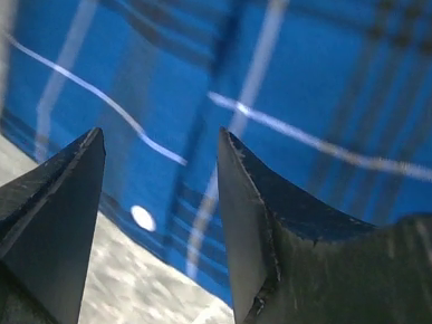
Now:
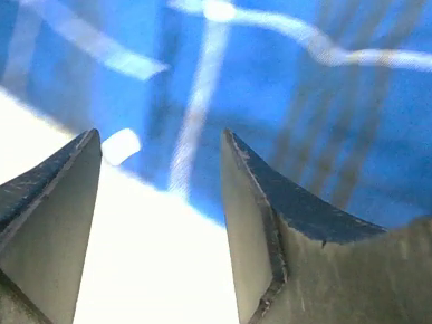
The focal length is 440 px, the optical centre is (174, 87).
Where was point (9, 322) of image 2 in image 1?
on the gripper
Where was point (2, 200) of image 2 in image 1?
on the gripper
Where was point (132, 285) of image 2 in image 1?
out of view
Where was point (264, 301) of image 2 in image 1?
on the gripper
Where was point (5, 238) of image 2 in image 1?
on the gripper
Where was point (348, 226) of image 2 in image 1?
on the gripper
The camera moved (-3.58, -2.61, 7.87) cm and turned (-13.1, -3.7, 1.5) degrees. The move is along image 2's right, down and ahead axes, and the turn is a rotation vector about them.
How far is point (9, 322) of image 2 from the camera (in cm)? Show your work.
Match in image 1: it moves with the camera, so can't triangulate
Estimated depth ≈ 7.1 cm
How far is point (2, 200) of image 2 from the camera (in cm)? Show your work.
Match in image 1: it moves with the camera, so can't triangulate
Estimated depth ≈ 8.7 cm
